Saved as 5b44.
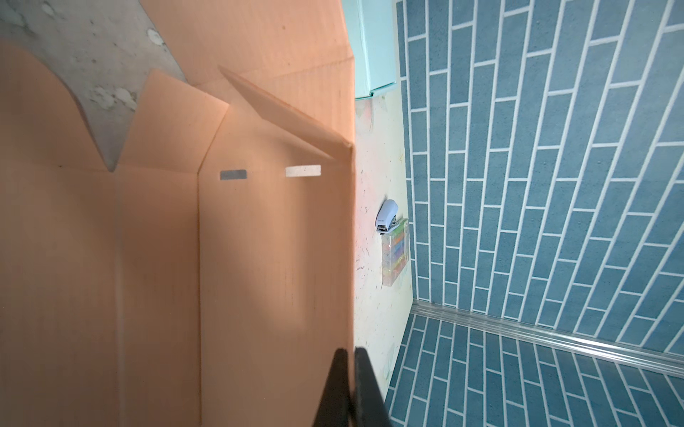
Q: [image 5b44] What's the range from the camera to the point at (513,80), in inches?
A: 17.9
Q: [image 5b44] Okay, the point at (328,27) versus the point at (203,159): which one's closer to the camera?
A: point at (328,27)
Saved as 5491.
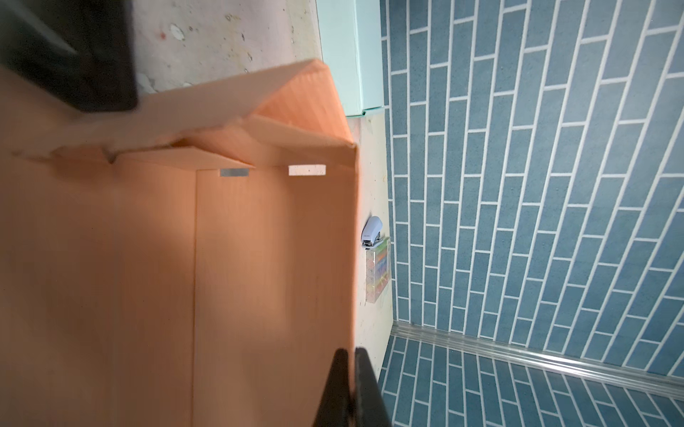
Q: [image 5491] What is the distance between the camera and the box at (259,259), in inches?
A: 5.2
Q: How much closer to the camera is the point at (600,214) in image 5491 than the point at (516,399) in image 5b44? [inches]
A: 3.1
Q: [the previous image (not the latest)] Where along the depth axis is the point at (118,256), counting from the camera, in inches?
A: 4.3
